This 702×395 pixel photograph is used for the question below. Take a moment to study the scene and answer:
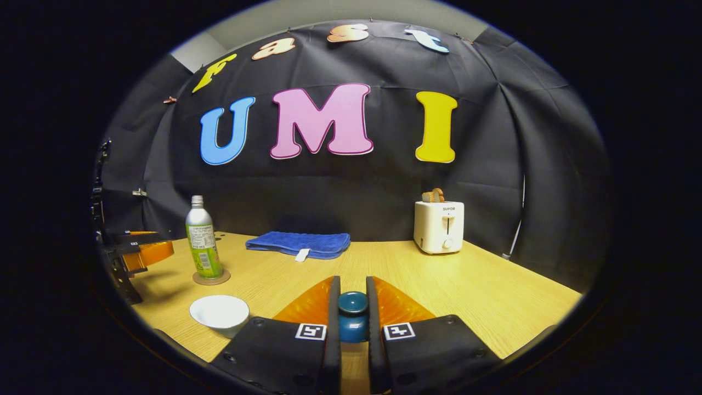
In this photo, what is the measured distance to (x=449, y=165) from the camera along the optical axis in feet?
1.952

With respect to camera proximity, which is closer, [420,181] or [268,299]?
[268,299]

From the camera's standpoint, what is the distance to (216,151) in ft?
1.893

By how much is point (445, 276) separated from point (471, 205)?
0.407 metres

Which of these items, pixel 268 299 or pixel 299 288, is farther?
pixel 299 288

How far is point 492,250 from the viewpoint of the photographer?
536mm

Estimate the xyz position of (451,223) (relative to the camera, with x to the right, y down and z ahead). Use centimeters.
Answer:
(28.7, 7.0, 44.8)

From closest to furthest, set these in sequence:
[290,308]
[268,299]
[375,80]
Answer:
1. [290,308]
2. [268,299]
3. [375,80]

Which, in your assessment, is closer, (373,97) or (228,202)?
(373,97)

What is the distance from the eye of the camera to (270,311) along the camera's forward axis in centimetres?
21.1

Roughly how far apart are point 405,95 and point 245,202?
82.3cm

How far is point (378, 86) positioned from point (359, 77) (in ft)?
0.298

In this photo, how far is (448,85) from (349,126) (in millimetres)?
469

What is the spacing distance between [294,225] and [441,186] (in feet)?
2.053

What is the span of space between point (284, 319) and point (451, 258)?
1.624ft

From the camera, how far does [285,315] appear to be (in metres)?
0.079

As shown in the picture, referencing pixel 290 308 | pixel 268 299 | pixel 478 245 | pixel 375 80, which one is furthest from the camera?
pixel 478 245

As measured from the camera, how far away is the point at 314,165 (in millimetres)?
631

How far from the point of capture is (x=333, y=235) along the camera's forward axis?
0.695 meters

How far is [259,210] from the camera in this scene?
0.680 meters

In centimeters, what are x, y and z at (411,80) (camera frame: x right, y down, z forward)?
(23.2, -53.6, 50.0)

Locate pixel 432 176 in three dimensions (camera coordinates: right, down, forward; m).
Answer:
(0.313, -0.111, 0.626)

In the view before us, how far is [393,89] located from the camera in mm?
526
